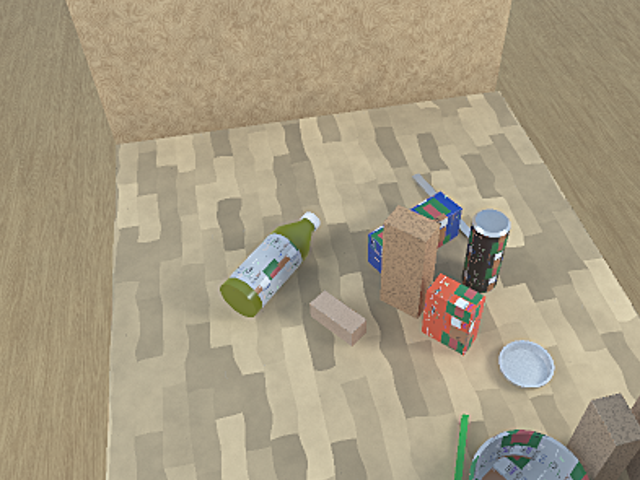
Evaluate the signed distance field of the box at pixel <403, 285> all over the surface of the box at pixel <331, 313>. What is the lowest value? 5.8 cm
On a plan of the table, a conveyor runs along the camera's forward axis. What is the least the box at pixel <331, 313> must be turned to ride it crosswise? 43°
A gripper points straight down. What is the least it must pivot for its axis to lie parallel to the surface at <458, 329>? 0°
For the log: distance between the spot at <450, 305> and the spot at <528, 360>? 14.9 cm
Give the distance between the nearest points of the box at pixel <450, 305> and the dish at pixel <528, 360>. 4.1 cm
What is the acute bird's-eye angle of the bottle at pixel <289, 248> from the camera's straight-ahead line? 37°
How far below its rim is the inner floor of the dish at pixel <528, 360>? 1.2 cm
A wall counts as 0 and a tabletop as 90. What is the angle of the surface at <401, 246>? 0°
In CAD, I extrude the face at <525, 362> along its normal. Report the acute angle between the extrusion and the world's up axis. 0°
